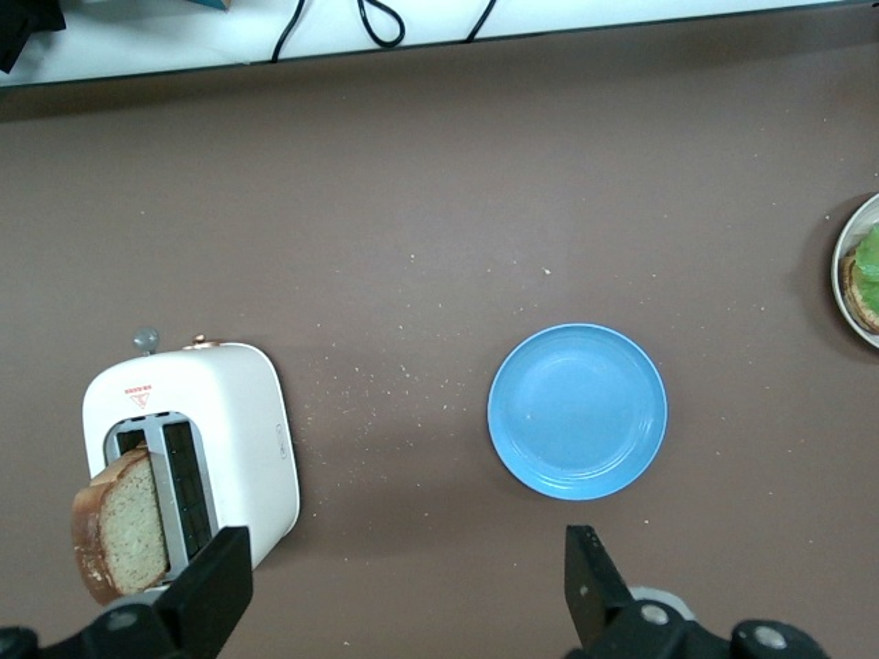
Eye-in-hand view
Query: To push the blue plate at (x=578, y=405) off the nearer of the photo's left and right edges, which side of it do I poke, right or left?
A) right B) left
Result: B
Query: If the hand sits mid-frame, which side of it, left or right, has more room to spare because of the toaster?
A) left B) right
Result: B
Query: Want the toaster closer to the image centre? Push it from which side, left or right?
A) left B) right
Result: A
